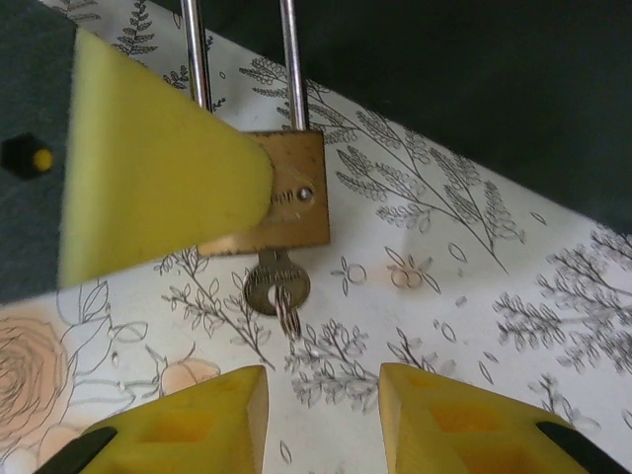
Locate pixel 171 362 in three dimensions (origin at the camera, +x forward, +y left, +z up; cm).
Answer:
(11.2, 4.3, -3.7)

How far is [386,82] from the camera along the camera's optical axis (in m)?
0.117

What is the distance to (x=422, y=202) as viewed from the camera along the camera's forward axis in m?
0.120

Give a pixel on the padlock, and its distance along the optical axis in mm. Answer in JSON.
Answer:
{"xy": [294, 193], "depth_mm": 82}

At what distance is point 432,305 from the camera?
111 millimetres

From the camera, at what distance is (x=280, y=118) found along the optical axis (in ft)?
0.433

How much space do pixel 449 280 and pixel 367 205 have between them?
1.31 inches

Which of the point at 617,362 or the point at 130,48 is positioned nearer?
the point at 617,362

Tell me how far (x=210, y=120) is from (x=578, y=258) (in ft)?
0.356

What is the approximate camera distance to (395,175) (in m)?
0.123

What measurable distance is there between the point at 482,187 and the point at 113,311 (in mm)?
121

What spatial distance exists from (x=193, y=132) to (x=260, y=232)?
2.6 centimetres

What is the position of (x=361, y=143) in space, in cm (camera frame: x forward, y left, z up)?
(12.7, -1.4, 3.1)

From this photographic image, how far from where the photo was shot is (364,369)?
0.108m

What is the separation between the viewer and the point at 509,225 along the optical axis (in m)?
0.116

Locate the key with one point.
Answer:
[276,284]

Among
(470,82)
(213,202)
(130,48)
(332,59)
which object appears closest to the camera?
(213,202)

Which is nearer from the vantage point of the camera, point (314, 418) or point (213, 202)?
point (213, 202)

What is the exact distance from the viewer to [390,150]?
0.126 m
